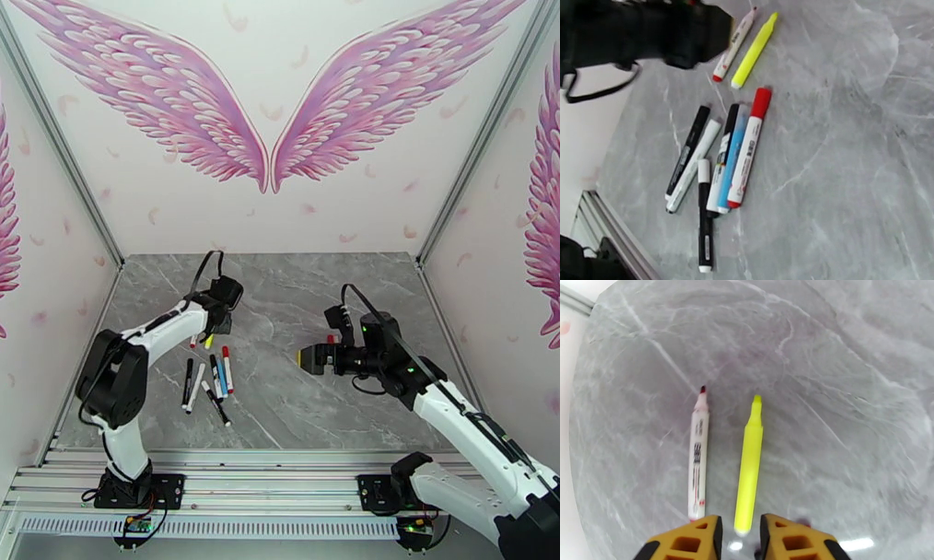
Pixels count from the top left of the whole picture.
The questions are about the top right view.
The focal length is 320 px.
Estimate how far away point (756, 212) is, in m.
0.35
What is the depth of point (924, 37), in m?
0.26
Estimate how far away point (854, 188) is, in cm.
27.9
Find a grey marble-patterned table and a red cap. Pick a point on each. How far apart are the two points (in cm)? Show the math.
Grey marble-patterned table: pixel (903, 157), depth ≈ 25.4 cm
Red cap: pixel (760, 104), depth ≈ 37.1 cm
Offset across the image ≈ 13.8 cm
Depth offset = 37.1 - 25.4 = 11.7 cm
Distance = √(offset across the image² + depth offset²) = √(13.8² + 11.7²) = 18.1 cm
